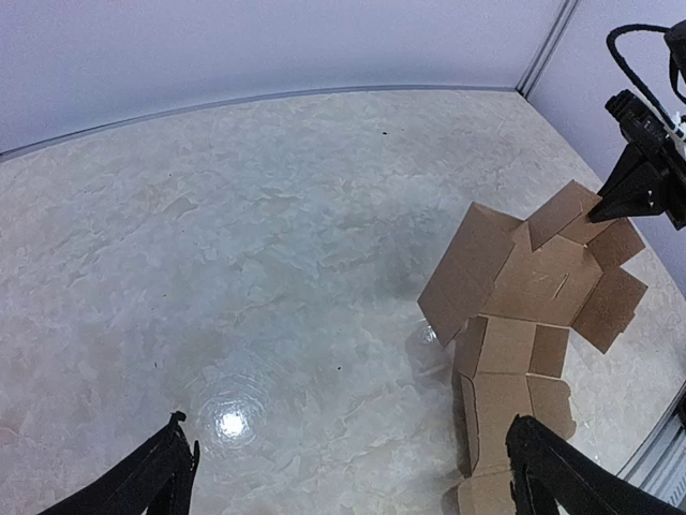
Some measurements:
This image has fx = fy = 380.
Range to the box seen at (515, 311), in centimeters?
35.7 cm
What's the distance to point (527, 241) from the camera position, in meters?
0.287 m
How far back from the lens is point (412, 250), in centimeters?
44.4 cm
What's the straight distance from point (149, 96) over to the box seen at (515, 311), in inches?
22.6 in
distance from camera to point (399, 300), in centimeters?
40.3 cm
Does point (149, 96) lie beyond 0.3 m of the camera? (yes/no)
Yes
